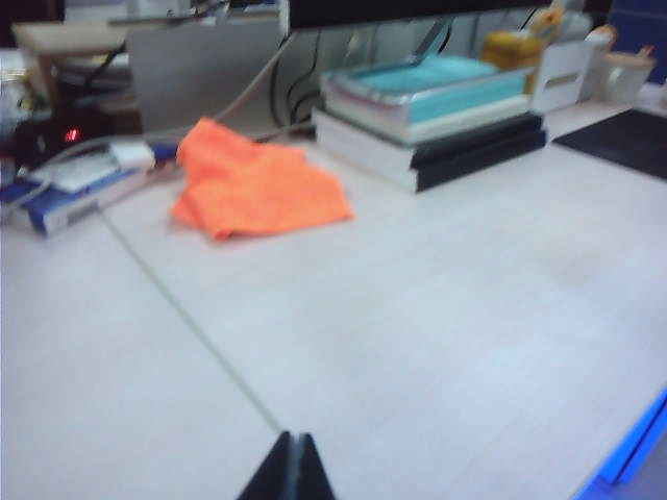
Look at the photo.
- Say the depth of the woven orange fabric. Tell me briefly.
- About 21 inches.
- What would you say the width of the woven orange fabric is? Tell me briefly.
- Probably around 7 inches.
